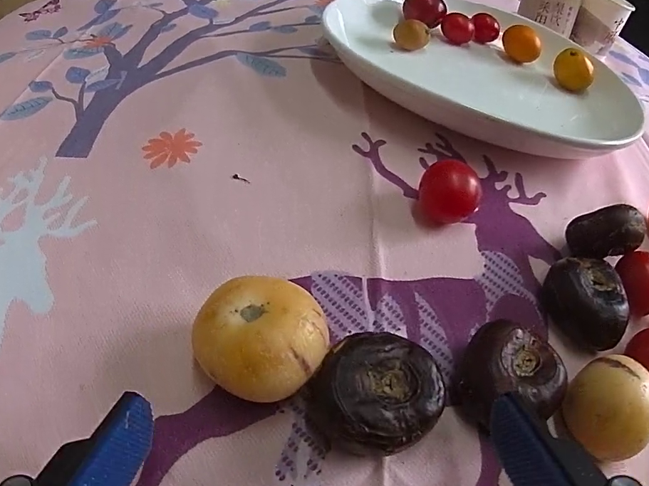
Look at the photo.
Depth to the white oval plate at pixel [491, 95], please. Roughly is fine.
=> 28 centimetres
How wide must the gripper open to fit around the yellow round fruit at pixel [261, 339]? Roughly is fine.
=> 4 centimetres
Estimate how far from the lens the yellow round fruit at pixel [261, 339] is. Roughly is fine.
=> 13 centimetres
